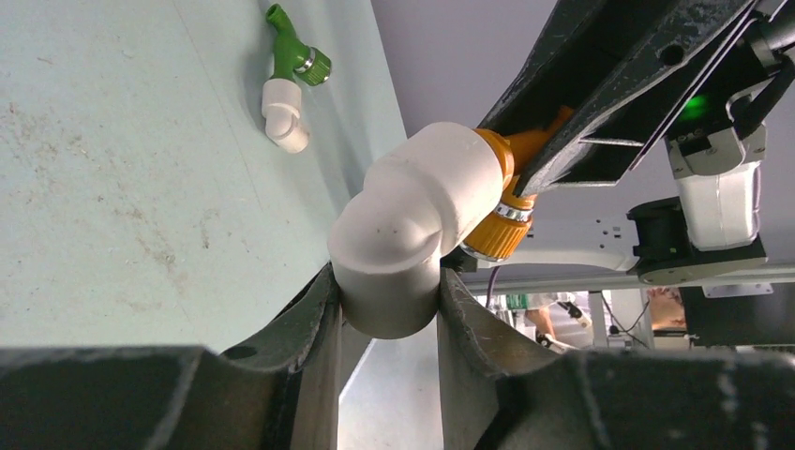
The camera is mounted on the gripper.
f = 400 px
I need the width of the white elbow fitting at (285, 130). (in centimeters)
3.3 cm
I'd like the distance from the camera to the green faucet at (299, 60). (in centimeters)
42.9 cm
